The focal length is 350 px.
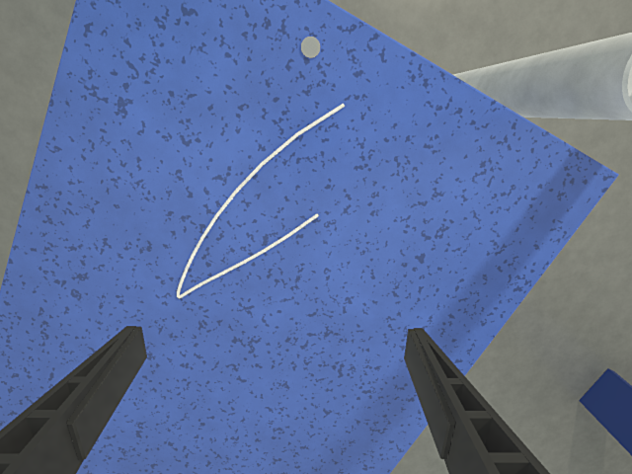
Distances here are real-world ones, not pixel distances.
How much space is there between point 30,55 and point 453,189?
4.755ft

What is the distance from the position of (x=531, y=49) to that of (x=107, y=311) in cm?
147.0

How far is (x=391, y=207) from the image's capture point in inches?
15.81

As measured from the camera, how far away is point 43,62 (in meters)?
1.171

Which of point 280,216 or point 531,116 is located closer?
point 280,216

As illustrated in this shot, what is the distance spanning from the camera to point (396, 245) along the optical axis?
41.7 centimetres

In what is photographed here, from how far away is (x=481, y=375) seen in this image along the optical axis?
168.4 cm

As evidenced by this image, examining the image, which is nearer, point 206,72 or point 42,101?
point 206,72

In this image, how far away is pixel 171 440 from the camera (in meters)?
0.505

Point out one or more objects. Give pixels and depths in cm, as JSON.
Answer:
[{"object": "coin", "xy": [310, 46], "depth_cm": 34.1}]

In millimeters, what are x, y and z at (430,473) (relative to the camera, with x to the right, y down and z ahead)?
(601, 1241, 1889)

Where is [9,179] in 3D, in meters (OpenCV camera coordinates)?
(-1.125, -0.213, 1.295)

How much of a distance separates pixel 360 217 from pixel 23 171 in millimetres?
1443

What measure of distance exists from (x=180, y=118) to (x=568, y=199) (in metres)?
0.437

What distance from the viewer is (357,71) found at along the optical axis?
352 millimetres

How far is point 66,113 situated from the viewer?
0.354 meters

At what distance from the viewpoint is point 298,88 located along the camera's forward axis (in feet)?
1.165
